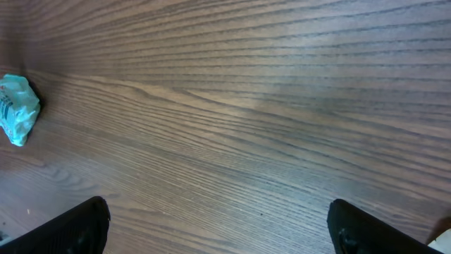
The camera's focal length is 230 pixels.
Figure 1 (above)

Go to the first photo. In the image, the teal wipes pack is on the left.
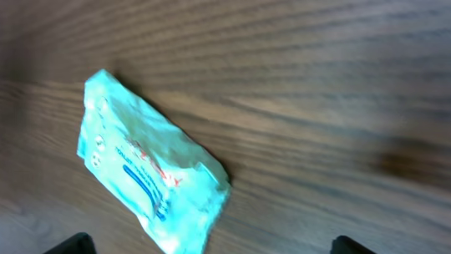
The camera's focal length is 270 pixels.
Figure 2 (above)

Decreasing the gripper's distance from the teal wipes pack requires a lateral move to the left.
